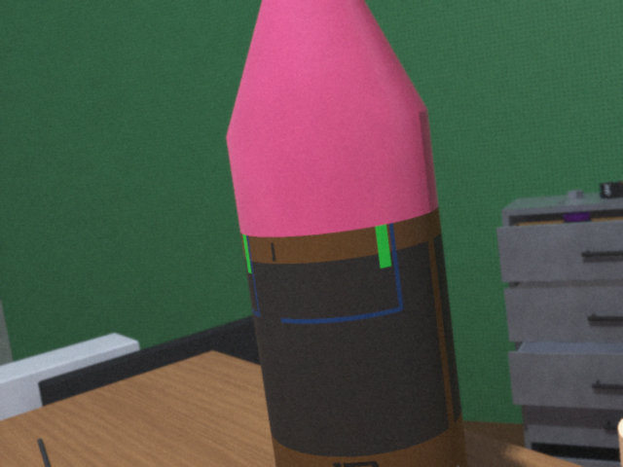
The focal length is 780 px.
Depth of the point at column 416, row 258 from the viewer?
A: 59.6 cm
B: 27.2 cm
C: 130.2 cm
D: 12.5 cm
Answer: B
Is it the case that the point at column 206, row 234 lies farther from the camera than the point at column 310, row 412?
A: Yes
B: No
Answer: A
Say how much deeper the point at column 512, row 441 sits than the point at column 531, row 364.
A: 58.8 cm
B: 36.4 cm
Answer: A
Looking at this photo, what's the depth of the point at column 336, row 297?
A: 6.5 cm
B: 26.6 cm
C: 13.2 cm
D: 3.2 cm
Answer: B
